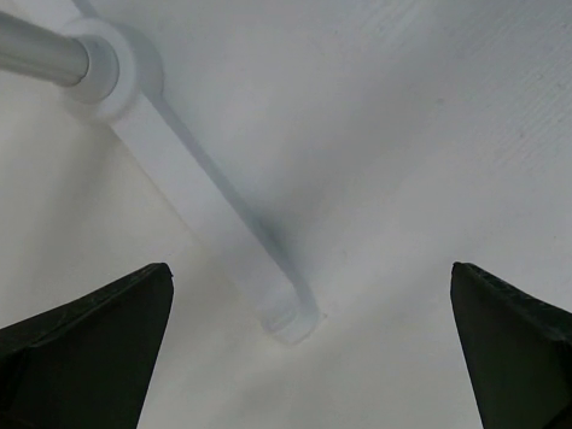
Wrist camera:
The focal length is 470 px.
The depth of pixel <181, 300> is 30.3 cm.
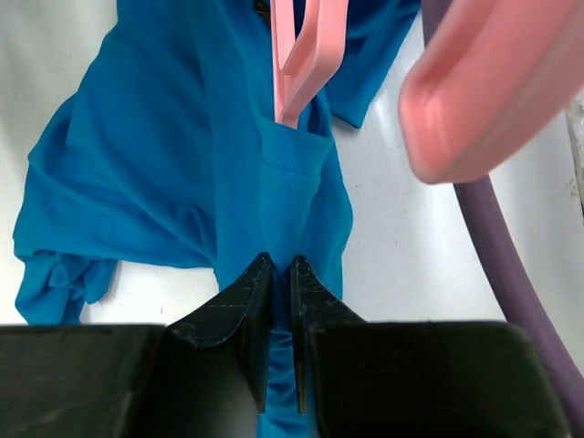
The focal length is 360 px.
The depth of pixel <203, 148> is 26.2 cm.
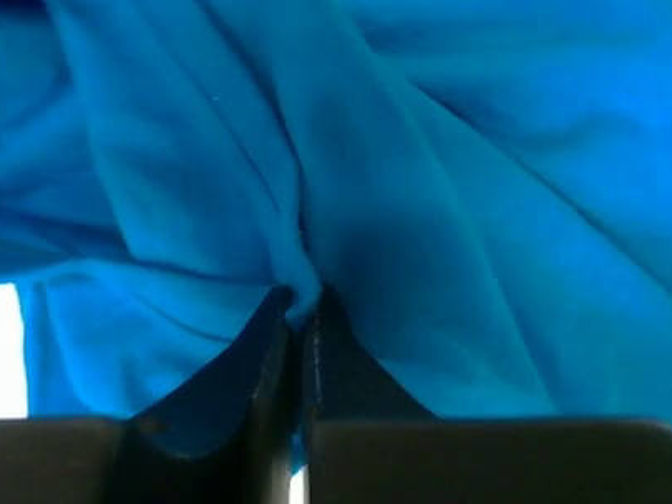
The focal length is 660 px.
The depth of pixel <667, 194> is 16.1 cm.
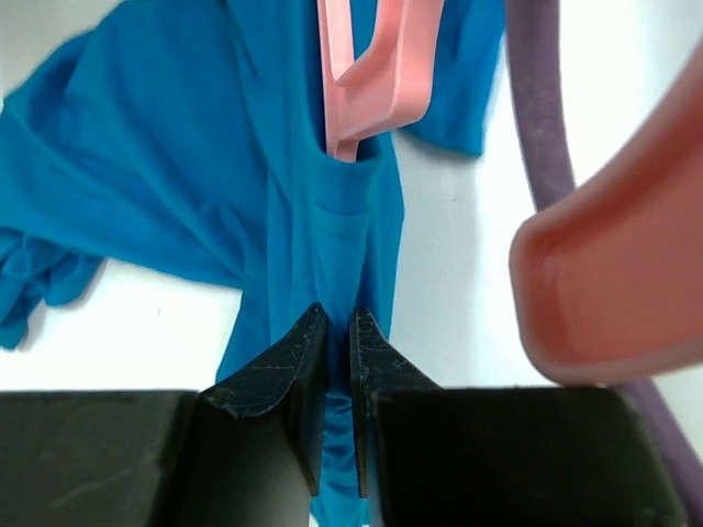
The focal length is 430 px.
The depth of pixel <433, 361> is 27.1 cm.
